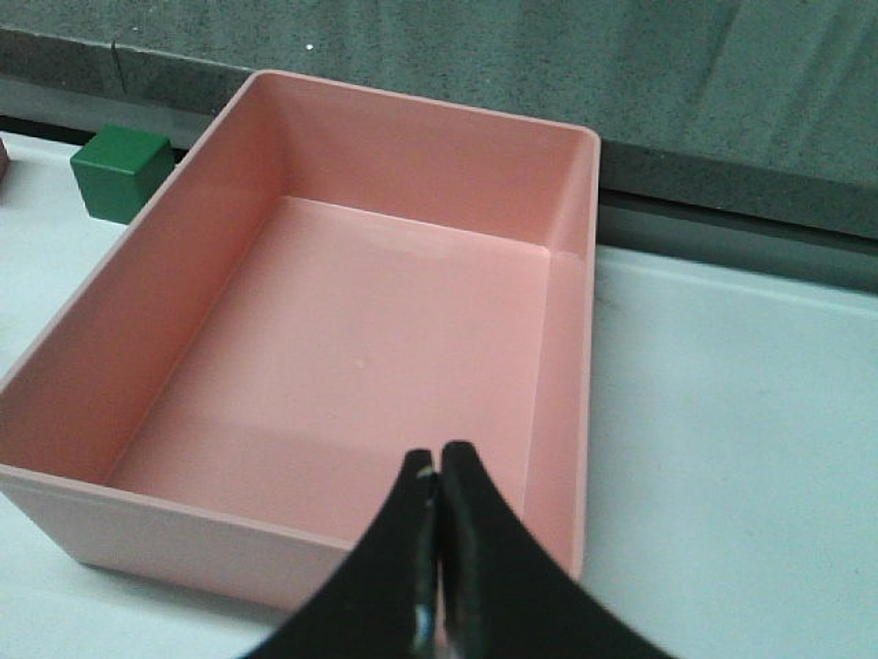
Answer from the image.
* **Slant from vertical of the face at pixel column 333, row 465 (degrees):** 90
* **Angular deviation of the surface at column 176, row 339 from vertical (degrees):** 6
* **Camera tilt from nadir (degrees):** 42
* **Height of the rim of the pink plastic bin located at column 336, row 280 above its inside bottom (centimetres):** 9.6
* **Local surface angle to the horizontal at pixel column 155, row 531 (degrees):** 86
